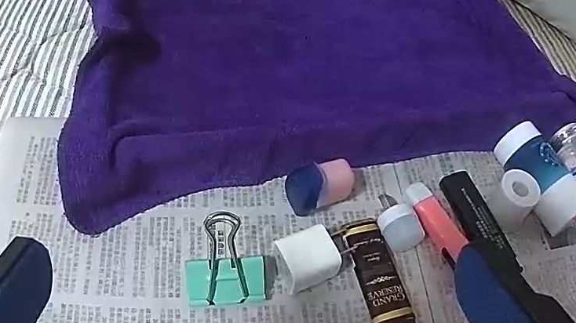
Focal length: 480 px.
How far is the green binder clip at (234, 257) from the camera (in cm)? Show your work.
True span ≈ 3.8 cm
Edge pixels: (189, 260), (262, 256)
Span in pixels = √((262 − 189)² + (260 − 256)²) = 73 px
Depth = focal length × true span ÷ span in pixels = 480 × 3.8 ÷ 73 = 25.0 cm
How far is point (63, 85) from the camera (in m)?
0.347
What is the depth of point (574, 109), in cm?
31.3
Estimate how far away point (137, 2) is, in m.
0.389
